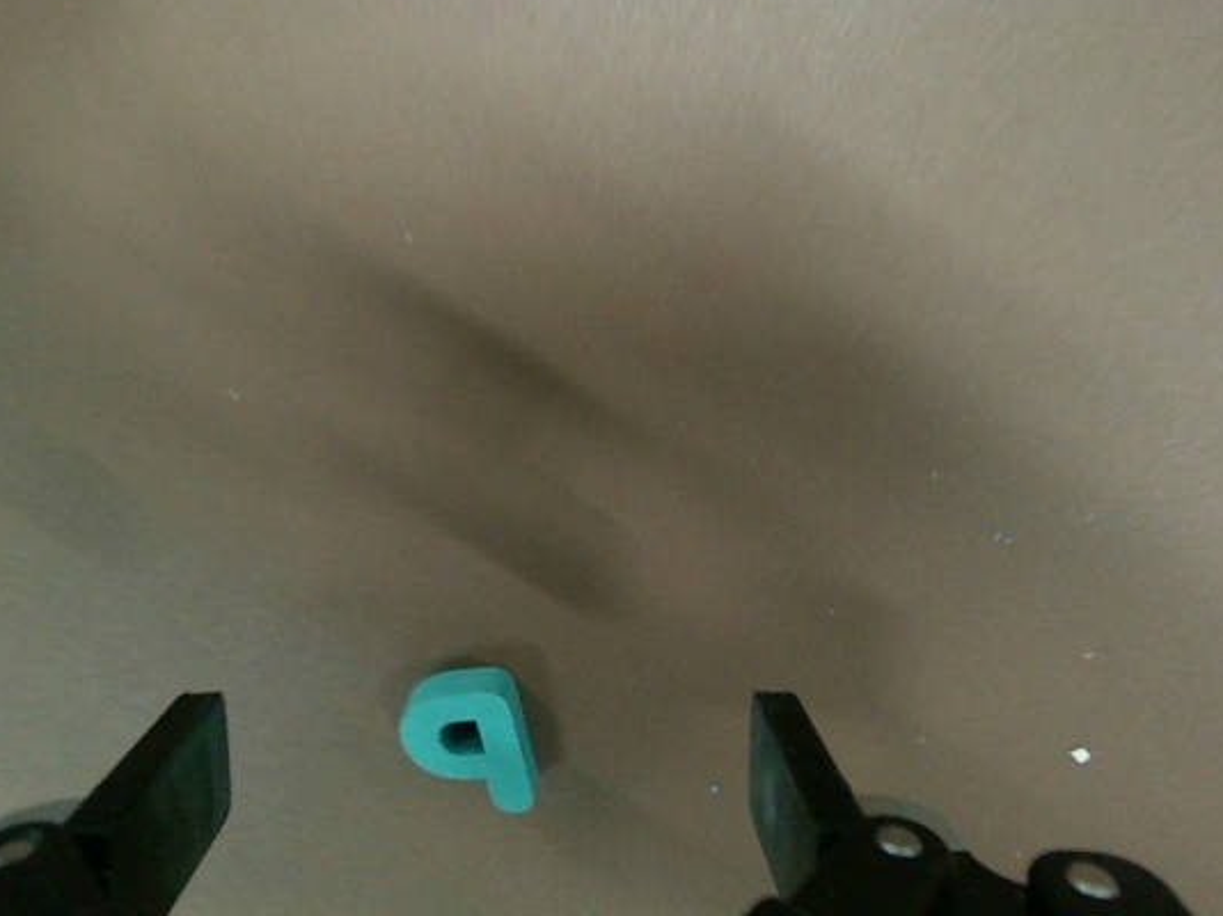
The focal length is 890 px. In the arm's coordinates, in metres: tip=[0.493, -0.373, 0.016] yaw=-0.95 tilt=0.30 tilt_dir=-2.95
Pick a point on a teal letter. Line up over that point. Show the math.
Teal letter: pixel (461, 731)
Going straight down, the gripper lands at: (510, 640)
Gap right in the picture ≈ -0.011 m
Gap up in the picture ≈ -0.023 m
Picture right, in the arm's axes = (cos(yaw), sin(yaw)) = (cos(-0.95), sin(-0.95)) = (0.582, -0.813)
Picture up, in the arm's axes = (-sin(yaw), cos(yaw)) = (0.813, 0.582)
Move = gap right × picture right + gap up × picture up = -0.011 × (0.582, -0.813) + (-0.023) × (0.813, 0.582) = (-0.025, -0.004) m
Goal = tip + move = (0.493, -0.373) + (-0.025, -0.004) = (0.468, -0.377) m
Length of the move = √((-0.025)² + (-0.004)²) = 0.025 m
Lined up to begin with (within 0.02 m)? 0.025 ≥ 0.02, so no
